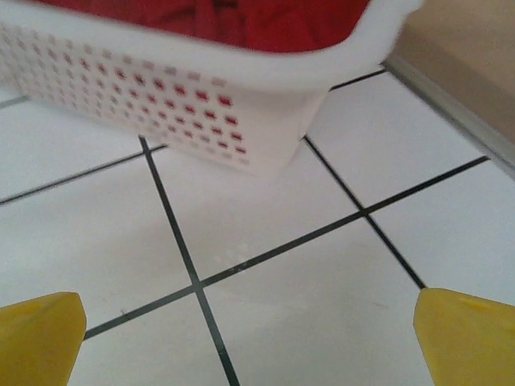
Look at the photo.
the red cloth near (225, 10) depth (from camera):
24 cm.
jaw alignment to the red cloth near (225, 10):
Left 1 cm, then up 8 cm.
